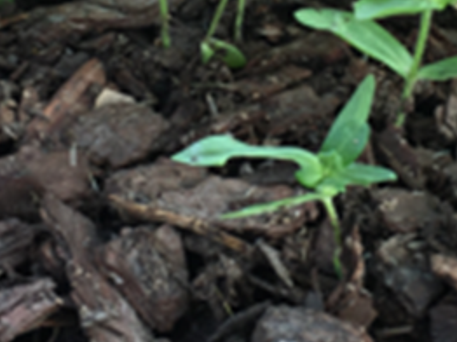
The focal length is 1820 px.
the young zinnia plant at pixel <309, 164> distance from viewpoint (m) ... 0.503
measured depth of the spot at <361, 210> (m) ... 0.535
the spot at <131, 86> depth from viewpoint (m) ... 0.585
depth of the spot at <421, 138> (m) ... 0.567
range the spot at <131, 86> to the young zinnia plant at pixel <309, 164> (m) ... 0.102
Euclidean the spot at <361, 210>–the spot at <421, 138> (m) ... 0.042
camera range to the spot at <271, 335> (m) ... 0.497
